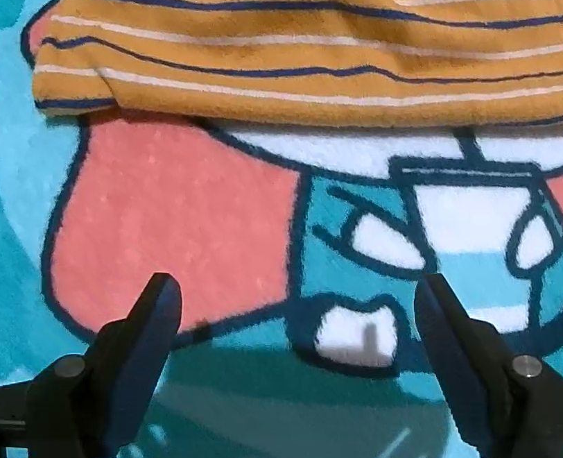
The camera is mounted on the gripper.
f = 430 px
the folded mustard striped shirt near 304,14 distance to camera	21.4 cm
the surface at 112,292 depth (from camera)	20.4 cm
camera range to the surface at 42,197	22.1 cm
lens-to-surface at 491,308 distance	20.0 cm
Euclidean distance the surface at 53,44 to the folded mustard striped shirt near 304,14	15.4 cm
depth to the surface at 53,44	21.6 cm
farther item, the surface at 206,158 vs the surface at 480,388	the surface at 206,158
